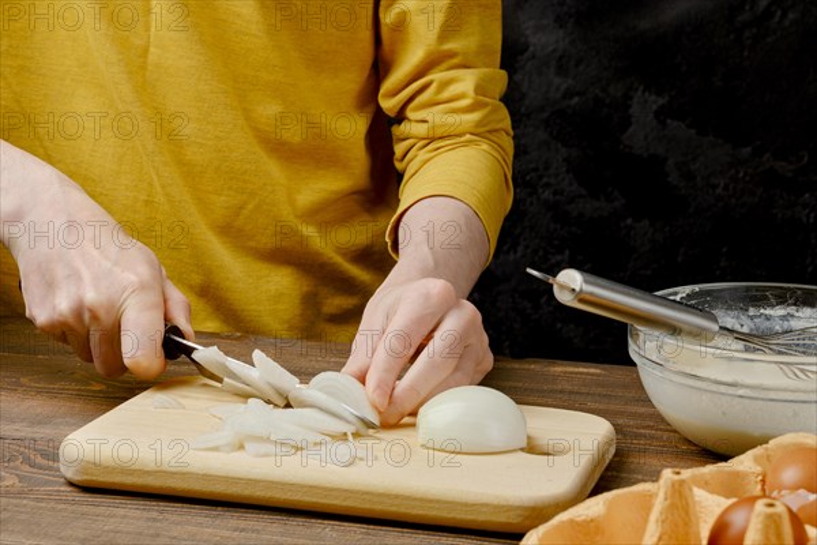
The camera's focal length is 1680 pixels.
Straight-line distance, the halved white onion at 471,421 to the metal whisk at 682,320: 152 mm.
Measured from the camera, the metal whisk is 1088 mm away.
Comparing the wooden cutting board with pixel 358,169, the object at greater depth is pixel 358,169.
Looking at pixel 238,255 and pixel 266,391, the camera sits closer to pixel 266,391.
